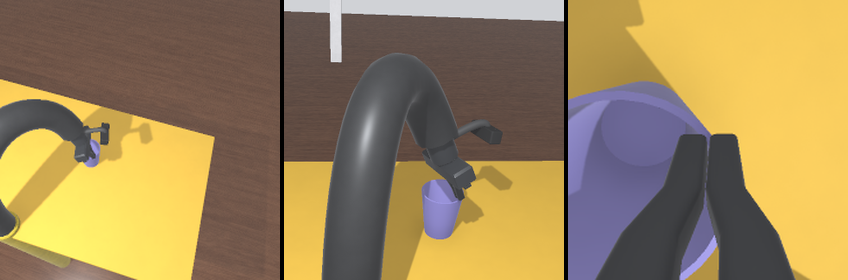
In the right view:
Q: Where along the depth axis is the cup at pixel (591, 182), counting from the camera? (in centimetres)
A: 18.0 cm or so.
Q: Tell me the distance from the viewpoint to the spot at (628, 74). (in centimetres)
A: Looks like 20.0 cm.
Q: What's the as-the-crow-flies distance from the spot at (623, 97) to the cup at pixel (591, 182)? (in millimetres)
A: Estimated: 82 mm.
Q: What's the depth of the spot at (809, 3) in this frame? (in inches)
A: It's 7.6 in away.
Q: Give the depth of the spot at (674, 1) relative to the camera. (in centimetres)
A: The spot at (674, 1) sits about 18.8 cm away.
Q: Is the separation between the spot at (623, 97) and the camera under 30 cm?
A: yes
